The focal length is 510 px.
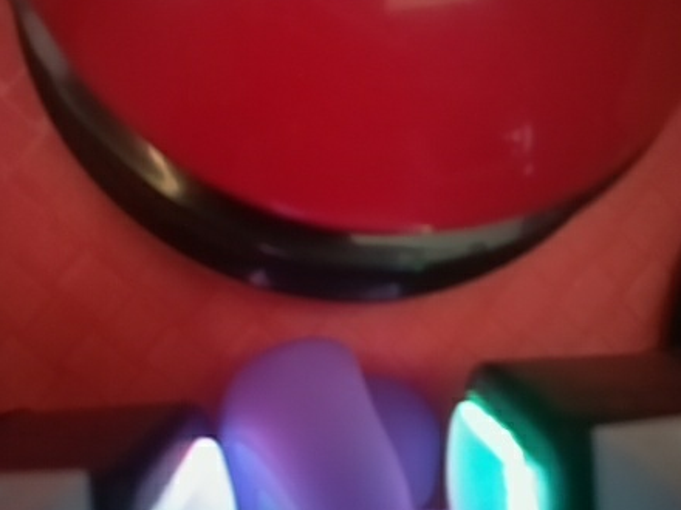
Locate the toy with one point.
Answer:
(336,489)

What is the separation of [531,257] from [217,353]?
0.048m

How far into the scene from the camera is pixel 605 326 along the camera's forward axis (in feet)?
0.259

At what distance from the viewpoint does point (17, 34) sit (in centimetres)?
6.6

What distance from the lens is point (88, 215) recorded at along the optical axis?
0.068 m

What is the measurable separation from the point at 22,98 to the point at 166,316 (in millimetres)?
35

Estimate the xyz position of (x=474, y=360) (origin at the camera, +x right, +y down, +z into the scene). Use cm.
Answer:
(2.0, 1.6, 7.6)

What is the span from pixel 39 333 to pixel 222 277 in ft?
0.084

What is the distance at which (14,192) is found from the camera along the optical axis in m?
0.067

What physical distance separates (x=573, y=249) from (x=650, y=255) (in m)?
0.014

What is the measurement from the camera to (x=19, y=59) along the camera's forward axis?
0.218 ft

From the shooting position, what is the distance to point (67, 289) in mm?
68

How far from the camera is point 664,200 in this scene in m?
0.080

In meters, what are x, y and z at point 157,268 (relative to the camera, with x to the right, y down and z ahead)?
(-0.025, 0.002, 0.069)

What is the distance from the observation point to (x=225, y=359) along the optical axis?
0.071 m
